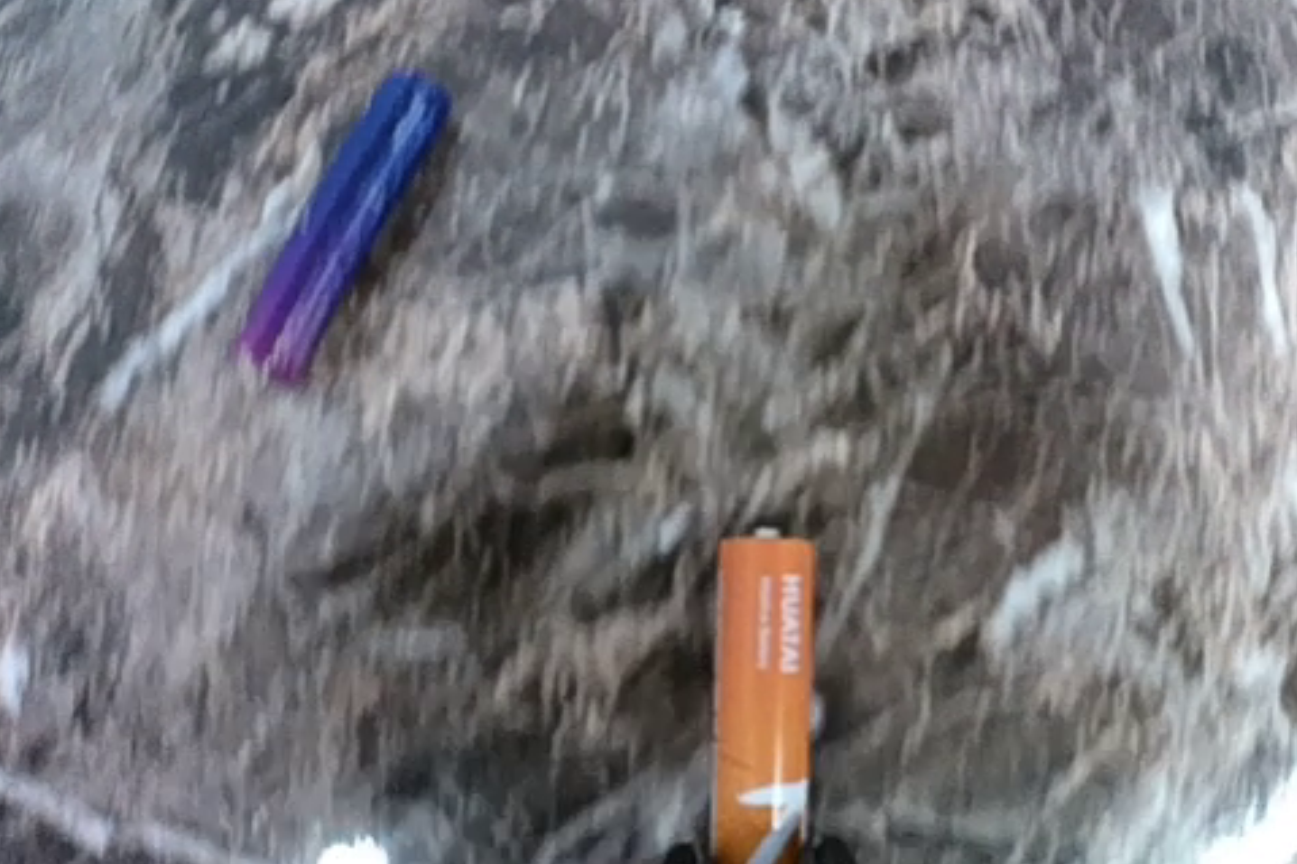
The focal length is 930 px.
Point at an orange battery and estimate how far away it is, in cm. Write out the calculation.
Pixel: (764, 705)
Edge pixels: (714, 730), (809, 732)
Size in pixels = sqrt((809 - 714)^2 + (732 - 730)^2) = 95 px
Physical size: about 1.0 cm
Depth = focal length * physical size / size in pixels = 930 * 1.0 / 95 = 9.8 cm
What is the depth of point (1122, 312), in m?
0.115
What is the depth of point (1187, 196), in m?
0.119
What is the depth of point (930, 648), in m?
0.104
